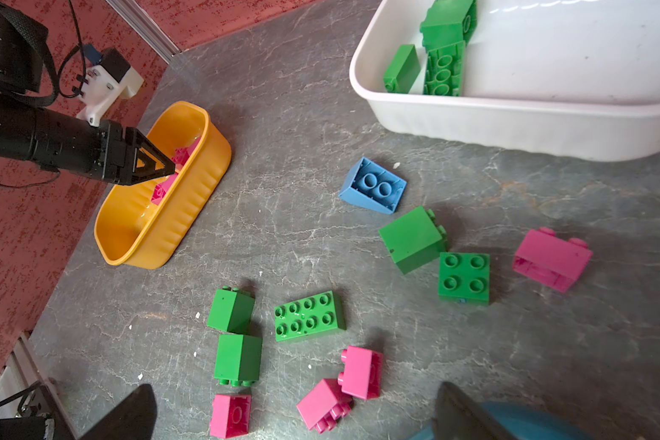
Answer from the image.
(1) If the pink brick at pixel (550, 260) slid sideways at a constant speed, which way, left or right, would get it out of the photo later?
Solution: Left.
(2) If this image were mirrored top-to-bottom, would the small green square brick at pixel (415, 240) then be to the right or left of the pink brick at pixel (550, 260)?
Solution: Left.
